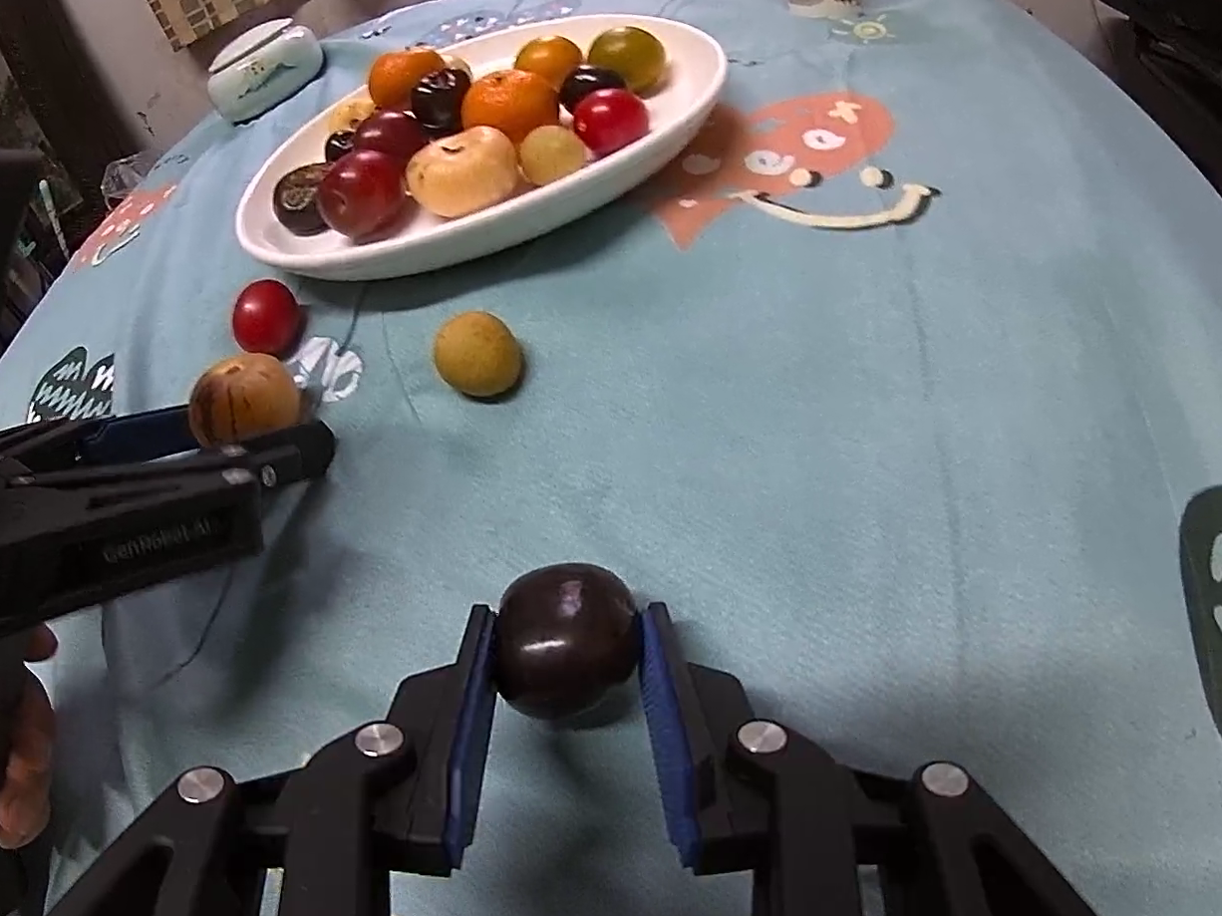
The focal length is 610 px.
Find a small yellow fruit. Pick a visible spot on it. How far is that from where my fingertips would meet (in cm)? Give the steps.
Where the fingertips would meet: at (577, 636), depth: about 12.9 cm
Small yellow fruit: at (477, 354), depth: about 17.6 cm
Forward = object depth - fingertip depth = 17.6 - 12.9 = 4.7 cm
Right of the fingertips: about -2.9 cm
Down from the fingertips: about -7.0 cm
Straight-line distance = sqrt(forward^2 + right^2 + down^2) = sqrt(4.7^2 + (-2.9)^2 + (-7.0)^2) = 8.9 cm
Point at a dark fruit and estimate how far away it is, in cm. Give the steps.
Position in the image: (566, 624)
Edges: (566, 564), (566, 717)
Span in the image = 717 - 564 = 153 px
True span: about 3.0 cm
Distance from the camera = focal length * true span / span in the image = 610 * 3.0 / 153 = 12.0 cm
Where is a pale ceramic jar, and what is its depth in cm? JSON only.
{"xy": [278, 57], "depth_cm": 48.5}
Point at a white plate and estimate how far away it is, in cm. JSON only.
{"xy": [422, 241], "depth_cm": 19.1}
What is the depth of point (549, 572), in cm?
12.1
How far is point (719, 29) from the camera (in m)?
0.324
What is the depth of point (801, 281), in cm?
17.8
